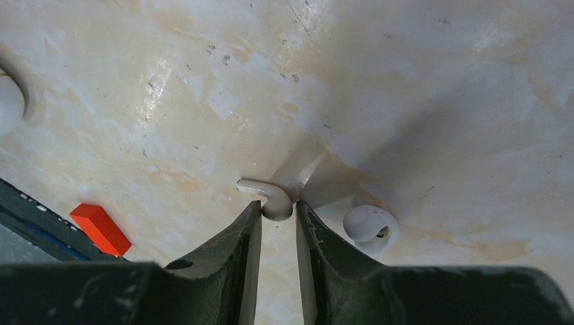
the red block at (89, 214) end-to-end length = 2.2 in
